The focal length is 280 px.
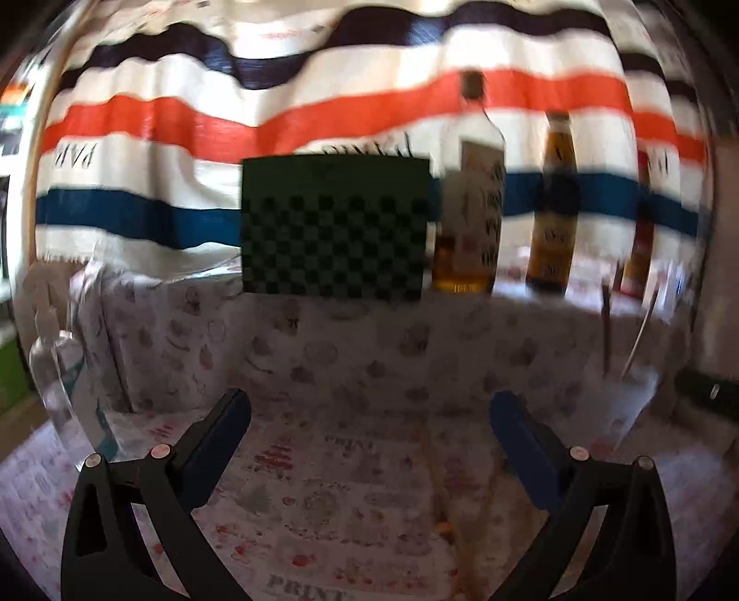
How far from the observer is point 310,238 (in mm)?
242

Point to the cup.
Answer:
[633, 393]

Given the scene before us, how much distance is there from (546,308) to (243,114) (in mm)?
444

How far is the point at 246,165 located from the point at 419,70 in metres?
0.25

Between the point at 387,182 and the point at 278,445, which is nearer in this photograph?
the point at 387,182

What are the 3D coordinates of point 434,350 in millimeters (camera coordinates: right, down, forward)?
(69, 43, 284)

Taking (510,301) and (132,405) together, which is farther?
(132,405)

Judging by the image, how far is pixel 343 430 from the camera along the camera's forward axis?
28.3cm

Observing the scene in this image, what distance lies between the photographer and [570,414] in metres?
0.29

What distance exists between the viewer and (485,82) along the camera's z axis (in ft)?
0.79

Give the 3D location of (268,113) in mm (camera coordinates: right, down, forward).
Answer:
(-128, -252, 287)

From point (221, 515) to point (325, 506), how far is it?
0.282ft

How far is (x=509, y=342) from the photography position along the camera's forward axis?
280mm

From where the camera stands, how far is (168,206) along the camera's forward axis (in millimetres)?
279

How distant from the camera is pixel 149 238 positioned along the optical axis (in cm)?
27.4

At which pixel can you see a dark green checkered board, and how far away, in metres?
(337, 227), 0.237 metres

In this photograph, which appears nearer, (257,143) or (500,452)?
(500,452)

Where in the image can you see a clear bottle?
(60,370)

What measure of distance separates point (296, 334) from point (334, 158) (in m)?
0.18

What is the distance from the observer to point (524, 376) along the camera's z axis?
290mm
